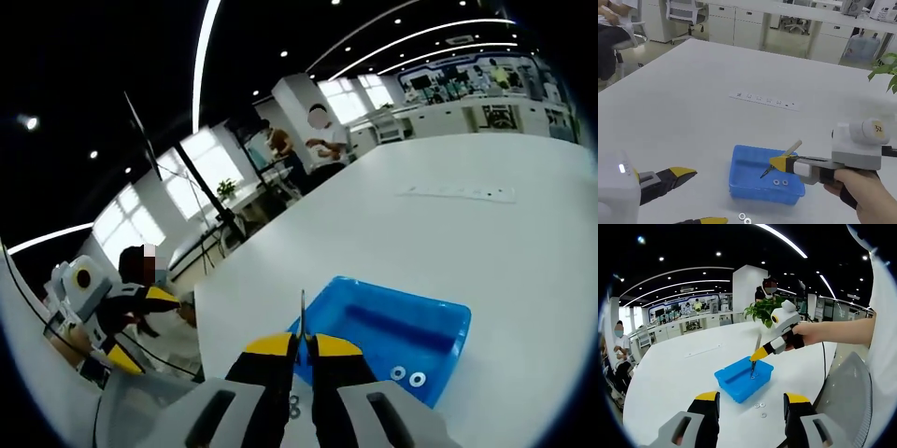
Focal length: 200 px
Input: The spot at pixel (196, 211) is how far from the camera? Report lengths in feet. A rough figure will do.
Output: Roughly 12 ft
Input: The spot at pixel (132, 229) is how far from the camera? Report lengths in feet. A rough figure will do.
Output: Roughly 10 ft
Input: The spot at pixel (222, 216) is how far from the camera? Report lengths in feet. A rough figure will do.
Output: Roughly 3 ft
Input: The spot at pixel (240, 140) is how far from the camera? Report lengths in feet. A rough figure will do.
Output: Roughly 6 ft
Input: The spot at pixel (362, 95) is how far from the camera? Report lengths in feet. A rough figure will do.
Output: Roughly 15 ft
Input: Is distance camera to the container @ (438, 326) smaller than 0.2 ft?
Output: No
